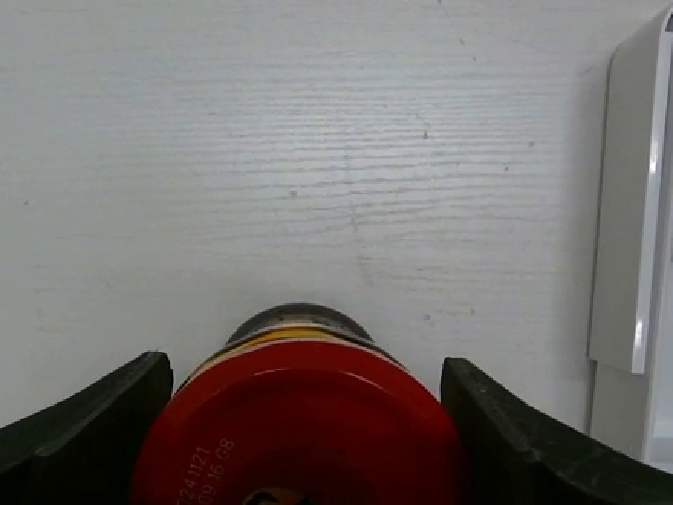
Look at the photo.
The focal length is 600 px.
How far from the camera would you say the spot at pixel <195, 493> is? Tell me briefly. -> Seen from the camera, the spot at pixel <195, 493> lies at a depth of 10.4 cm.
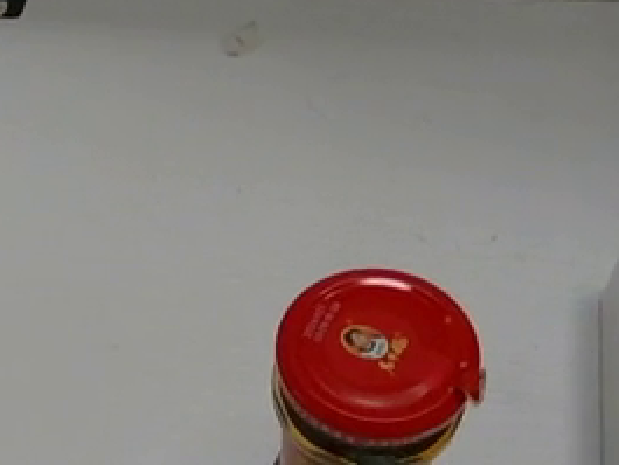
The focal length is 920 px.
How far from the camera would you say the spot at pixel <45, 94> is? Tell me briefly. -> Seen from the camera, the spot at pixel <45, 94> lies at a depth of 57.8 cm.
